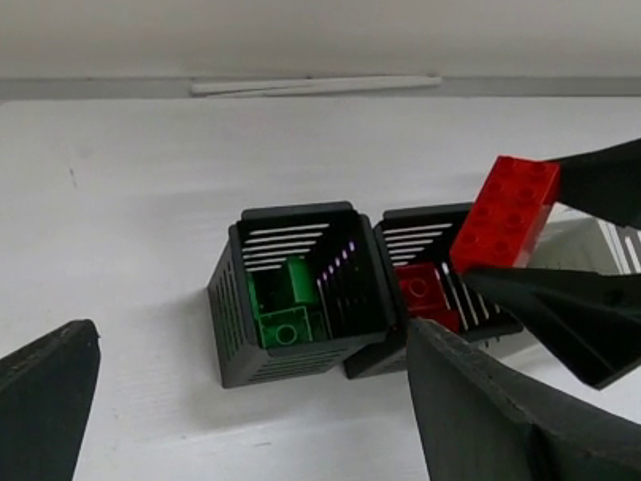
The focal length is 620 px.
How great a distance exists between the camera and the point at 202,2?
0.455 m

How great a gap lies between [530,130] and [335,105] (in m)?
0.195

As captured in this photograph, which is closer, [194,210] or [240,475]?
[240,475]

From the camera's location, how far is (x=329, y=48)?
54.2 centimetres

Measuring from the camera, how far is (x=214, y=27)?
484mm

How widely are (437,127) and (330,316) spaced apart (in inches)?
9.24

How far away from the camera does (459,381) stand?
0.356ft

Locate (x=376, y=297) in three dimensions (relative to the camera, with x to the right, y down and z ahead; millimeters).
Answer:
(32, 33, 359)

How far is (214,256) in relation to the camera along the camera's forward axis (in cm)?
44.5

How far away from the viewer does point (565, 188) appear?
33.2 centimetres

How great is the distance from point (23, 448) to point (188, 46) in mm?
444

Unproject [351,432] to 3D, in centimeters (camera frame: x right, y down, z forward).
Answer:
(2.1, 13.2, 42.3)

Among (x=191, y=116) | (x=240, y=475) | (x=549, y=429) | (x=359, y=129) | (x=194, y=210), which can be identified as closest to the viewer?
(x=549, y=429)

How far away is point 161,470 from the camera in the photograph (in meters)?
0.374

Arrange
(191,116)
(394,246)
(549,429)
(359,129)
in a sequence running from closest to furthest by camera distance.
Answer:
(549,429)
(394,246)
(191,116)
(359,129)

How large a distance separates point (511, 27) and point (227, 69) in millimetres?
259

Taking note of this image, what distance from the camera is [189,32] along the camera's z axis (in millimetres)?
483

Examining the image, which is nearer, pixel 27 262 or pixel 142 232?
pixel 27 262

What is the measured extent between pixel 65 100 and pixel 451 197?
0.320 m

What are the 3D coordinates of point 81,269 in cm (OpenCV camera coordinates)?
(-16.2, 1.9, 41.0)

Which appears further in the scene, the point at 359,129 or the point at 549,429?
the point at 359,129

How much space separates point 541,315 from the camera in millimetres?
299

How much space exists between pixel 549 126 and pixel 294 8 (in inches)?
10.97
